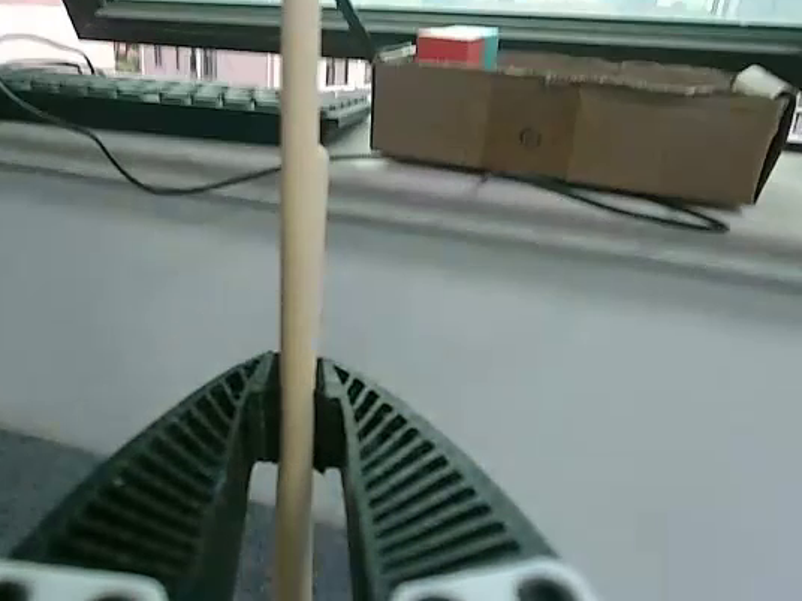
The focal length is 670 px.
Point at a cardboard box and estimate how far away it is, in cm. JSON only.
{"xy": [563, 130], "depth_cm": 31.3}
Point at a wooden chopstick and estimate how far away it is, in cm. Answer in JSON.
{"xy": [297, 108], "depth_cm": 10.8}
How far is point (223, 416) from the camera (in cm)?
10.7
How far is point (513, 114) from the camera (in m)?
0.321
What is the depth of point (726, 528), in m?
0.375
